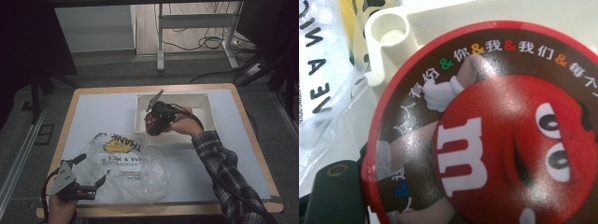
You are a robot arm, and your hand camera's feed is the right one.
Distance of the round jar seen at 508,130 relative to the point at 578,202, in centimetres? 2.0 centimetres
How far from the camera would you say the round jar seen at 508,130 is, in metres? 0.042 metres
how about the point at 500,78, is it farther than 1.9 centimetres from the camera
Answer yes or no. yes
